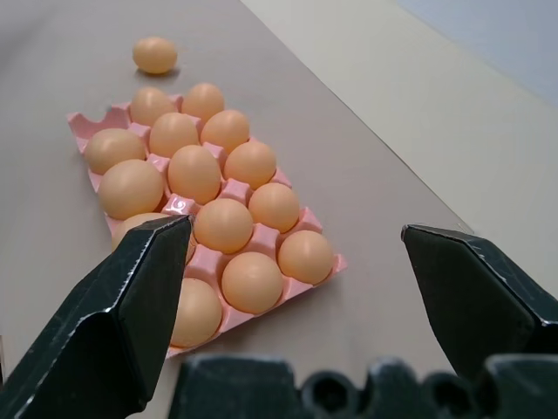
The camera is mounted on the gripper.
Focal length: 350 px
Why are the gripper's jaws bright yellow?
They are black, not yellow.
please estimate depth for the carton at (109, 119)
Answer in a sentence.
It's roughly 315 mm from the lens.
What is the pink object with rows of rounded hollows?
It is an egg tray.
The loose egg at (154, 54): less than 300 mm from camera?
no
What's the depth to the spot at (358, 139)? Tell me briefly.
409 mm.
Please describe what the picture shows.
A pink tray of light brown eggs rests on a grey surface, with one egg lying outside it and the black jaws of a gripper in the foreground.
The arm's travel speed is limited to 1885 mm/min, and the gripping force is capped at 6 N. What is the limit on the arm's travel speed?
1885 mm/min
